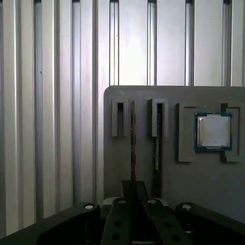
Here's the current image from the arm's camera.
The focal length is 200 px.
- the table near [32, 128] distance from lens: 0.21 m
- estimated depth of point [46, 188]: 0.21 m
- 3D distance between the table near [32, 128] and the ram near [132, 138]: 0.11 m
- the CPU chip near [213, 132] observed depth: 0.19 m
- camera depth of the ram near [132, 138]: 0.19 m
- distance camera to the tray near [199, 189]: 0.21 m
